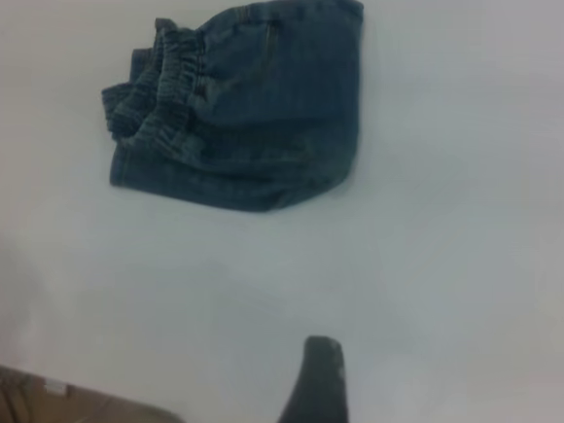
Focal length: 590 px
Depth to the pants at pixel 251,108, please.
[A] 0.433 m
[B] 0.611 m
[B]
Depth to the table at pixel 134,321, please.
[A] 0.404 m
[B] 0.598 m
[B]
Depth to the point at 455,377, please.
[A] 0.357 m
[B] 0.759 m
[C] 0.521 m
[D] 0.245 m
[C]
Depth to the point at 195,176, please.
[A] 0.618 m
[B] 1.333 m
[A]
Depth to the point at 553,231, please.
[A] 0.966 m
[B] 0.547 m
[B]
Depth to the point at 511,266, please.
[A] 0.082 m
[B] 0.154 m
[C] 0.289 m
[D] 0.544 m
[D]
